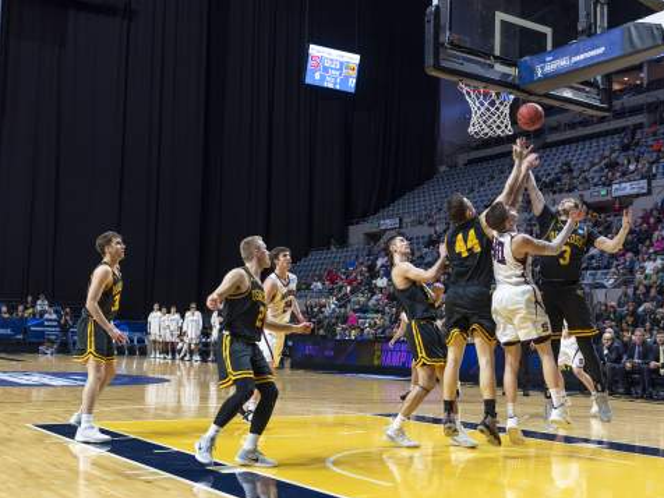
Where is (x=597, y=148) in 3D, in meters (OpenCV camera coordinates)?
(8.14, -3.08, 24.84)

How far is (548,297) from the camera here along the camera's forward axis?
24.6 ft

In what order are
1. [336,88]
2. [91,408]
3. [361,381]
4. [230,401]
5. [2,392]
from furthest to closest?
1. [336,88]
2. [361,381]
3. [2,392]
4. [91,408]
5. [230,401]

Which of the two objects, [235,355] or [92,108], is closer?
[235,355]

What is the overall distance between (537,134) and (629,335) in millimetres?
16112

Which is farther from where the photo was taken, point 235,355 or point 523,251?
point 523,251

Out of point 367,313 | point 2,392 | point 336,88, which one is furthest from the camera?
point 336,88

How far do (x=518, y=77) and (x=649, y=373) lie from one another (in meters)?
6.03

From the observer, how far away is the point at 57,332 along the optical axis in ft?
73.2

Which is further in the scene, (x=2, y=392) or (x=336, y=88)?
(x=336, y=88)

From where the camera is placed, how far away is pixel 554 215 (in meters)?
7.42

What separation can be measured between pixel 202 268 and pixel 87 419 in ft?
68.6

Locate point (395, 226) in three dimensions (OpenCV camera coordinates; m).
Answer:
(2.18, -0.77, 27.81)

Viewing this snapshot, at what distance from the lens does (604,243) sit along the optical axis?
739 centimetres

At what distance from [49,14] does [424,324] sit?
21.7 m

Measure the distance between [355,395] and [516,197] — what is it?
596 centimetres

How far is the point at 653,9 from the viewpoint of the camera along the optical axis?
843 cm

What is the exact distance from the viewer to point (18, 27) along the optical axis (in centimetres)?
2422

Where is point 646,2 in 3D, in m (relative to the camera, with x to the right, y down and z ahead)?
(3.23, -2.53, 8.35)

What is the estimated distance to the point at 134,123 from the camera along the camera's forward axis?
26.0 m

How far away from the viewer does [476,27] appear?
8.98 metres

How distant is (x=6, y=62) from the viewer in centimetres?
2403

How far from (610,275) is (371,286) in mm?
8161
